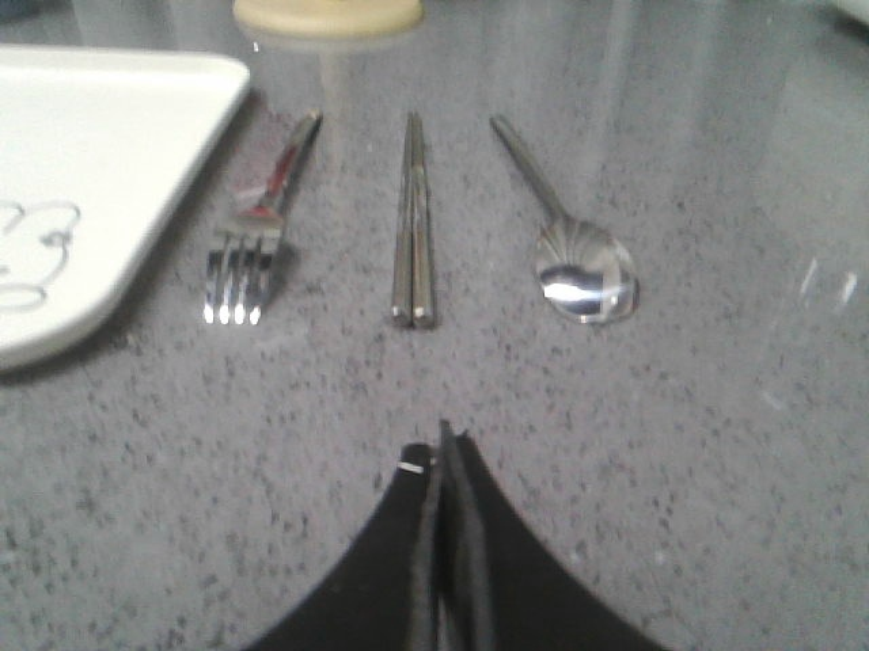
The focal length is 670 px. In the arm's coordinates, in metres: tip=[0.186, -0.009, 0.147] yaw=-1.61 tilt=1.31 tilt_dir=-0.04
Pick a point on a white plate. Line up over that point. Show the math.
White plate: pixel (110, 132)
Spot straight below the gripper: (450, 623)
Gap right in the picture ≈ -0.160 m
Gap up in the picture ≈ 0.245 m
Picture right, in the arm's axes = (cos(yaw), sin(yaw)) = (cos(-1.61), sin(-1.61)) = (-0.039, -0.999)
Picture up, in the arm's axes = (-sin(yaw), cos(yaw)) = (0.999, -0.039)
Move = gap right * picture right + gap up * picture up = -0.160 * (-0.039, -0.999) + 0.245 * (0.999, -0.039) = (0.251, 0.150) m
Goal = tip + move = (0.186, -0.009) + (0.251, 0.150) = (0.437, 0.141) m
Length of the move = sqrt(0.251^2 + 0.150^2) = 0.292 m
Already lined up (within 0.02 m)? 0.292 >= 0.02, so no
